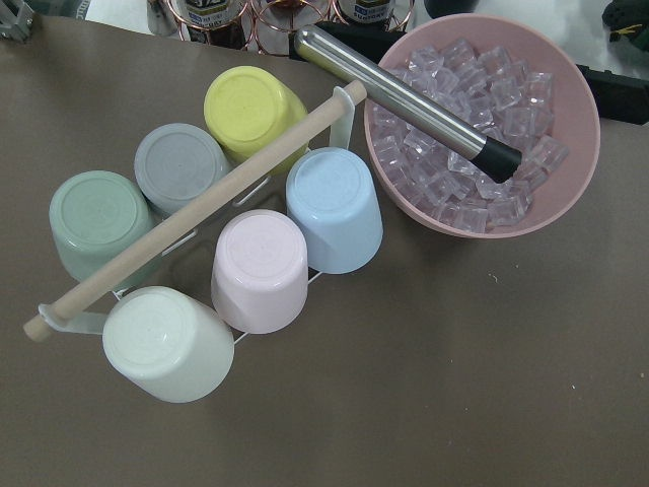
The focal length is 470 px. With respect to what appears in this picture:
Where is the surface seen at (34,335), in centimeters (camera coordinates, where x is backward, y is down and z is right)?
(-28.2, 5.3, -17.4)

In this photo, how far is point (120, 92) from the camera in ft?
1.582

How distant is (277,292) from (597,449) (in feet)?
1.171

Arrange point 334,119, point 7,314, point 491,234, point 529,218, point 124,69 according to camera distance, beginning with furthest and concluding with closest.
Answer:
point 124,69 > point 7,314 > point 529,218 > point 491,234 > point 334,119

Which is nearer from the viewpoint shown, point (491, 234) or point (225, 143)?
point (225, 143)

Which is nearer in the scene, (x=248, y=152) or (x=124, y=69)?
(x=248, y=152)

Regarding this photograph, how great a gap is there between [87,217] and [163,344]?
3.74 inches

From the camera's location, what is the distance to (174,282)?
449 mm

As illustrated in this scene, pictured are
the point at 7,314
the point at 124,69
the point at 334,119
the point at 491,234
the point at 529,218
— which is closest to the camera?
the point at 334,119

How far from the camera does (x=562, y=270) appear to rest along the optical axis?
47.0 centimetres

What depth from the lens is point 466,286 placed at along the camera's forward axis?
46.2 centimetres

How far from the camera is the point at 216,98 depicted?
0.315 meters

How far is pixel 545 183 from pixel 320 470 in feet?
1.092

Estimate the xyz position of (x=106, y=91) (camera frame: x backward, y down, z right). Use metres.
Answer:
(-0.482, -0.158, -0.223)

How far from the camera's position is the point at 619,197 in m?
0.487

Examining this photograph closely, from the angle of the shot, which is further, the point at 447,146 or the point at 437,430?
the point at 437,430

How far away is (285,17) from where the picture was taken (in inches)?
23.79

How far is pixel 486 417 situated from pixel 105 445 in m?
0.347

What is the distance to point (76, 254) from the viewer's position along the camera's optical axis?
0.984ft

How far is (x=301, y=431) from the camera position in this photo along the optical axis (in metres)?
0.430

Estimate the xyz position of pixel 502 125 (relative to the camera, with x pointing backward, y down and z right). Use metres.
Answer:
(-0.433, -0.111, 0.163)

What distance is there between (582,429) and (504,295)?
0.466 ft

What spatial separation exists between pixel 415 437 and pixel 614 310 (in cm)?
23.3
